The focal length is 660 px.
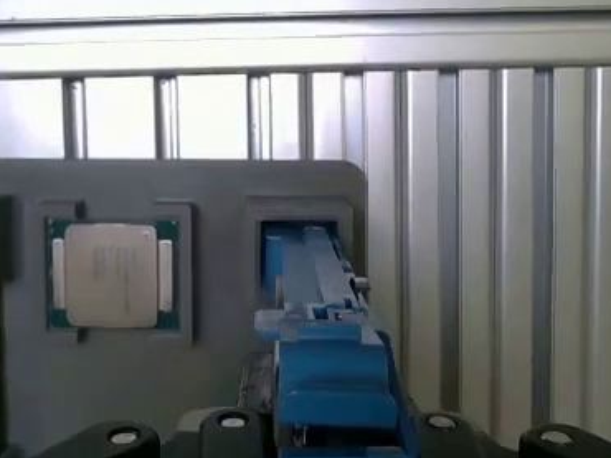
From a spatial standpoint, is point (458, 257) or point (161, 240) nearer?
point (161, 240)

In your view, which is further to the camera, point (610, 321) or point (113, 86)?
point (610, 321)

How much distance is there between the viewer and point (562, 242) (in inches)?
11.29

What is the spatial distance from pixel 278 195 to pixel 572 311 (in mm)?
137

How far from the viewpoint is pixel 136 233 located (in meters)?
0.26

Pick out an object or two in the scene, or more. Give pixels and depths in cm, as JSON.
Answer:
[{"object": "fixture plate", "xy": [88, 374], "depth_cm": 27.2}]

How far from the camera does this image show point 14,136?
268 millimetres

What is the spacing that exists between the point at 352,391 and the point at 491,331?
0.19 meters

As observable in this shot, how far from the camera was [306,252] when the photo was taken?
209 millimetres

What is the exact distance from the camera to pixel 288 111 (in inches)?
10.78

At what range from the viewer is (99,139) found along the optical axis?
0.886ft

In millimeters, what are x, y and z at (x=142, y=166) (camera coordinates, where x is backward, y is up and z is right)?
(-261, 26, -66)

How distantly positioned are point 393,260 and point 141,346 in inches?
4.40

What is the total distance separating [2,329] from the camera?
0.27 meters

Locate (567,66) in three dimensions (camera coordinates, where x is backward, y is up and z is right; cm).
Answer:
(-27.9, 6.9, 11.1)

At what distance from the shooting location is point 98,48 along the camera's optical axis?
265 mm

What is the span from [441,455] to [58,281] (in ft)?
0.64
